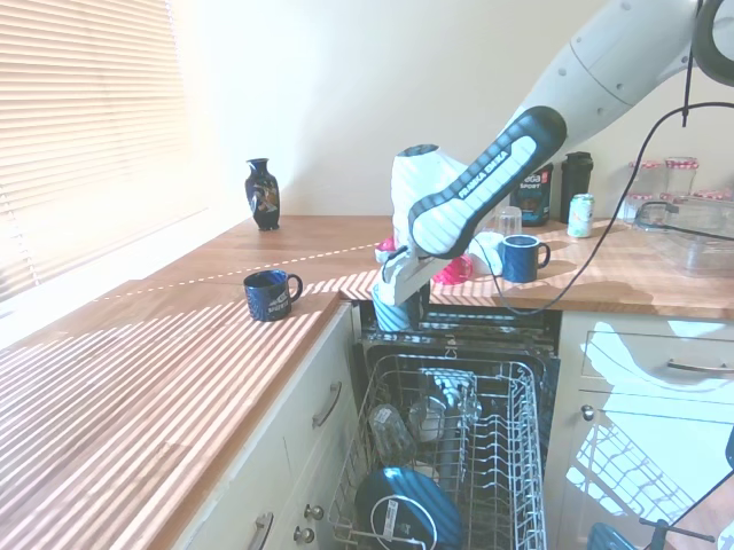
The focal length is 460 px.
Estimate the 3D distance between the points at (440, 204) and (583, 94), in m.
0.208
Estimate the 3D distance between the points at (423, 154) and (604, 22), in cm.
28.7
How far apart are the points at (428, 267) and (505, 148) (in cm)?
32.2
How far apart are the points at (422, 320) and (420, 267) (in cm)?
13.5
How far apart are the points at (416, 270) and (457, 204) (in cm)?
22.6
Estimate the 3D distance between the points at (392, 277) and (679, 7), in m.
0.491
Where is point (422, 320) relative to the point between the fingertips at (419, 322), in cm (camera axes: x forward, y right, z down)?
-0.7, 0.6, -0.5
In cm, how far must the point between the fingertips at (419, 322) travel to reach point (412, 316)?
2.5
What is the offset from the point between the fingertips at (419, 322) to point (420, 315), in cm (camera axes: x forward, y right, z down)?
-2.7, -0.1, -1.6
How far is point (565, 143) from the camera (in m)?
0.543
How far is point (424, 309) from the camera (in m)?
0.895
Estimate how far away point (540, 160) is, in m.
0.547
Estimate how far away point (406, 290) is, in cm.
80.2
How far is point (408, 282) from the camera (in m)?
0.801
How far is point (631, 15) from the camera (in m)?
0.471
